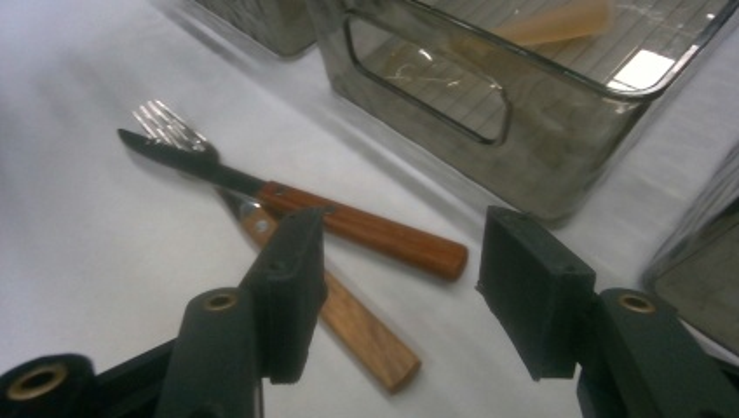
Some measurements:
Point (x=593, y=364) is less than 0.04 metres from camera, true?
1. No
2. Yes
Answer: 1. No
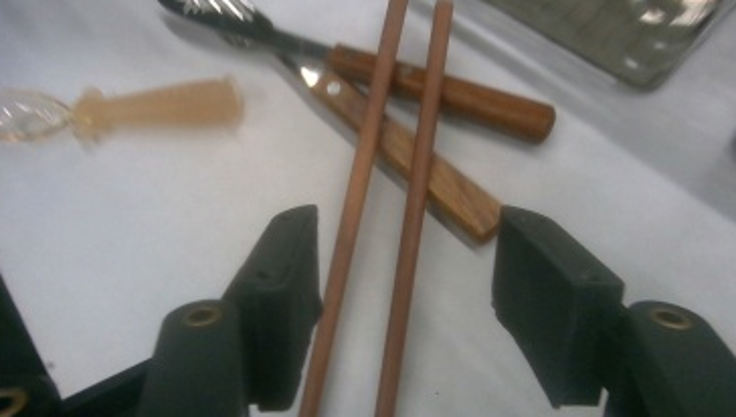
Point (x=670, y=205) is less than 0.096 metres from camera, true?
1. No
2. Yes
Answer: 1. No
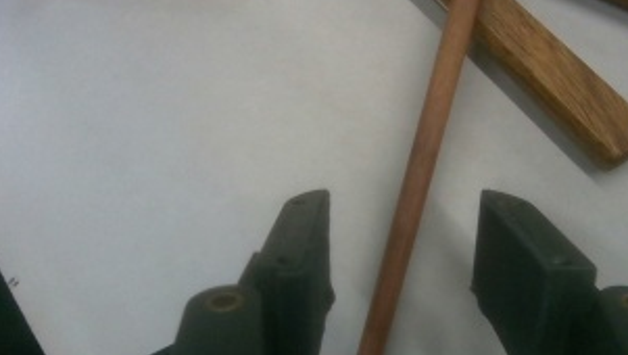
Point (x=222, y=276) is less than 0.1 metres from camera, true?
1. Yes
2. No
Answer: 2. No
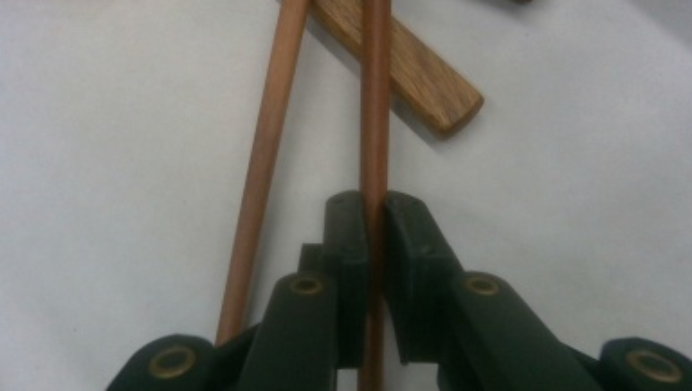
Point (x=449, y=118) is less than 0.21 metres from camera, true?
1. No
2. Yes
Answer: 2. Yes
